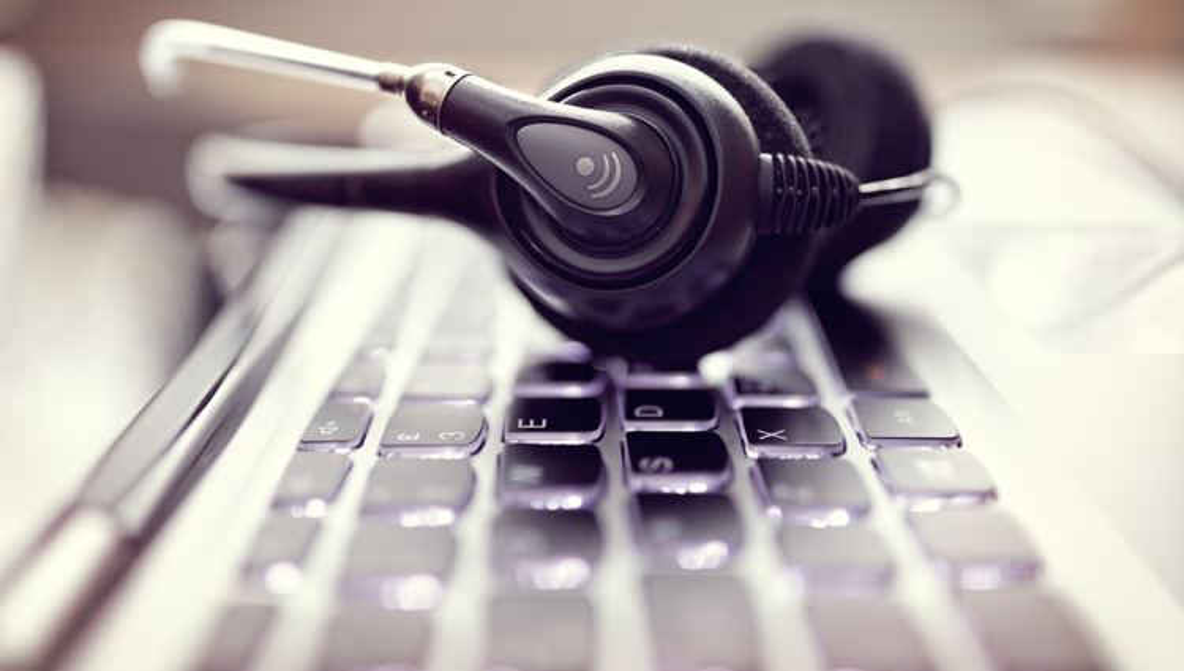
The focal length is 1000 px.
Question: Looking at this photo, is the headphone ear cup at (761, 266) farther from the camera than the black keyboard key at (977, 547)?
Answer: yes

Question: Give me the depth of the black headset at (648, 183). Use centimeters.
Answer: 16.1 cm from the camera.

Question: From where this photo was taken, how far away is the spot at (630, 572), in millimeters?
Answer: Close to 143 mm.

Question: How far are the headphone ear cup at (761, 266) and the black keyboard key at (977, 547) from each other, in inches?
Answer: approx 2.3 in

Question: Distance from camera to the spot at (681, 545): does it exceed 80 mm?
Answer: yes

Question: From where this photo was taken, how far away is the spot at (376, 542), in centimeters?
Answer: I'd say 14.5 cm.

